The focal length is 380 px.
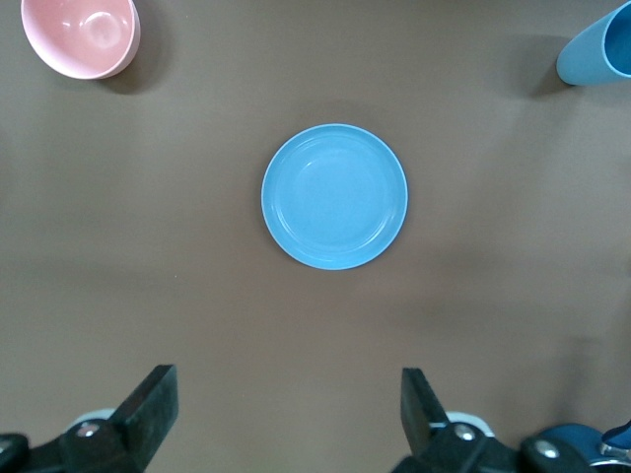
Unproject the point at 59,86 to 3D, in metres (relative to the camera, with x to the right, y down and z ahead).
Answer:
(-0.356, -0.209, 0.520)

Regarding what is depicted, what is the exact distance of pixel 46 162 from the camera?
0.541 m

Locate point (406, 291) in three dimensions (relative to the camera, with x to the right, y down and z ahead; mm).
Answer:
(131, 78, 564)

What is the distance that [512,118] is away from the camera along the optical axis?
0.513 meters

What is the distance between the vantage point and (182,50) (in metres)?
0.507

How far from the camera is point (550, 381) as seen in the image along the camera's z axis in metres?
0.587

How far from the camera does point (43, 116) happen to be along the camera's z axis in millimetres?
529

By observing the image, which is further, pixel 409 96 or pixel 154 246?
pixel 154 246

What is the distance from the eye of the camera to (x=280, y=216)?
538mm

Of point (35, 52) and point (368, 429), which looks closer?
point (35, 52)

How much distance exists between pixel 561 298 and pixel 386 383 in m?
0.290

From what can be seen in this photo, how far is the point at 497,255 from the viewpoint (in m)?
0.550

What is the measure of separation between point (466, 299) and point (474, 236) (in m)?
0.095

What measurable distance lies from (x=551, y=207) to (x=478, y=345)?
0.748 feet

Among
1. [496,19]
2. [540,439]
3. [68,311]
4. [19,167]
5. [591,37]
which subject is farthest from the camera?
[68,311]

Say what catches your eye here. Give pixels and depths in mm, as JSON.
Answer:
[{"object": "blue plate", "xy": [335, 195], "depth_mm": 535}]

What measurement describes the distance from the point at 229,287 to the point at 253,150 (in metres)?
0.204

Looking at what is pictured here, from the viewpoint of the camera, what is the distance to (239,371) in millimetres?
597
